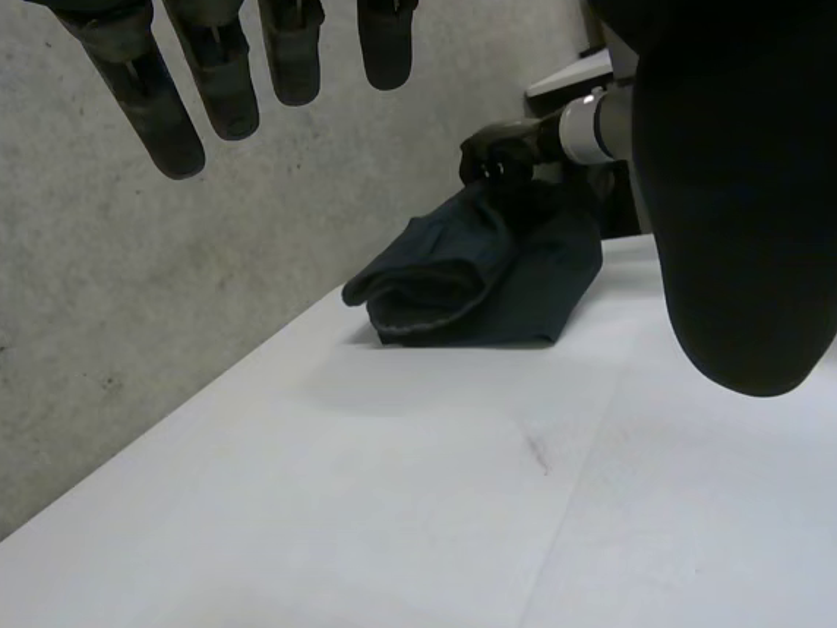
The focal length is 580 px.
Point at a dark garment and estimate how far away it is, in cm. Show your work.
Position in the image: (492, 270)
Edges: (368, 267), (601, 260)
Span in pixels = √((601 − 368)² + (267 − 260)²) = 233 px
Actual span ≈ 25.2 cm
Distance from the camera = focal length × actual span / span in pixels = 580 × 25.2 / 233 = 62.7 cm
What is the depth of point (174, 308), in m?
0.748
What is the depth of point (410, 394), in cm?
55.0
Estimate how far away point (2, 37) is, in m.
0.607
